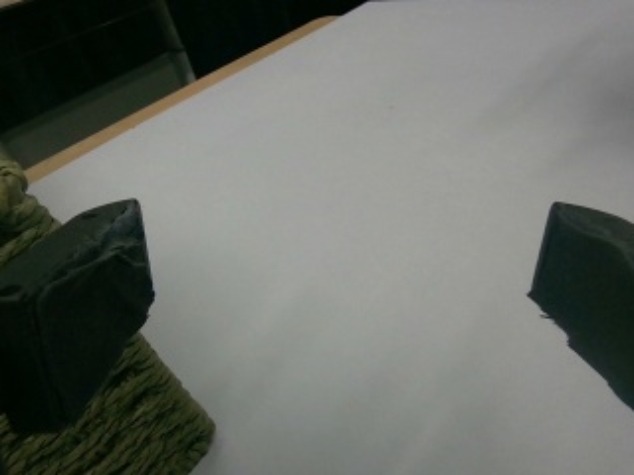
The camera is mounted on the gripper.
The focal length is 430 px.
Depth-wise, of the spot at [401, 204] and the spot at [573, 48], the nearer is the spot at [401, 204].
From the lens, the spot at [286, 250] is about 23.6 centimetres away.
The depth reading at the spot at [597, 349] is 7.7 centimetres.
